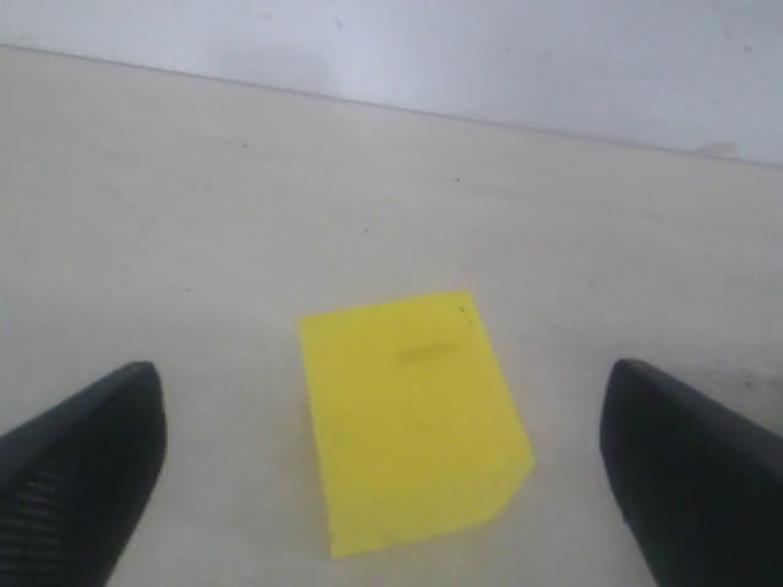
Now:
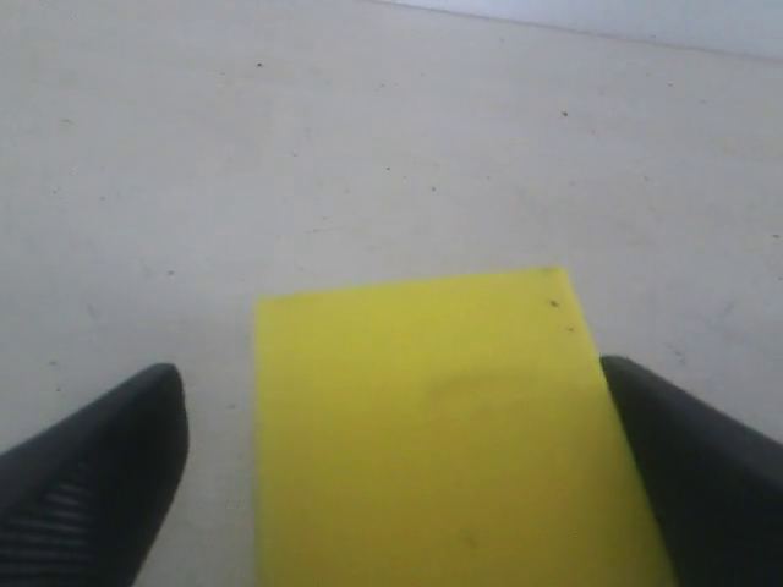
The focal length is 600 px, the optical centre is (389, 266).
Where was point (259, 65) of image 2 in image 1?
[245, 146]
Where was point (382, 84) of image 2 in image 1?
[330, 160]
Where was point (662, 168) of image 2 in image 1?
[518, 216]
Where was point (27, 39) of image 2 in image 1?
[77, 129]
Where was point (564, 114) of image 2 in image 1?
[457, 180]
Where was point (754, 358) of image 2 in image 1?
[562, 335]
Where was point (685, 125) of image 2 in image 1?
[537, 187]
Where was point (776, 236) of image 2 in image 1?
[588, 260]
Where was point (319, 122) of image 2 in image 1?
[286, 186]
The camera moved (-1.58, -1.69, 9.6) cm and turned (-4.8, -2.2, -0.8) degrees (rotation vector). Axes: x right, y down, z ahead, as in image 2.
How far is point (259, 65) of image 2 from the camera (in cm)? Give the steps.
Same point in image 1: (245, 146)
Lens distortion: small
Corrected for the turn = (245, 146) rotated by (4.8, 2.2, 0.8) degrees = (269, 92)
Shift in y = 92 − 65 = 27 px
Pixels from centre = 92 − 266 = -174 px
Depth = (focal length × move down − pixels from centre × move ahead) ÷ shift = (600 × (-1.69) − (-174) × 9.6) ÷ 27 = (-1014 − (-1670.4)) ÷ 27 = 656.4 ÷ 27 = 24.3 cm
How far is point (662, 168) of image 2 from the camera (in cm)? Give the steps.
Same point in image 1: (518, 216)
Lens distortion: small
Corrected for the turn = (518, 216) rotated by (4.8, 2.2, 0.8) degrees = (545, 166)
Shift in x = 545 − 662 = -117 px
Pixels from centre = 545 − 389 = 156 px
Depth = (focal length × move right − pixels from centre × move ahead) ÷ shift = (600 × (-1.58) − 156 × 9.6) ÷ (-117) = (-948 − 1497.6) ÷ (-117) = -2445.6 ÷ (-117) = 20.9 cm
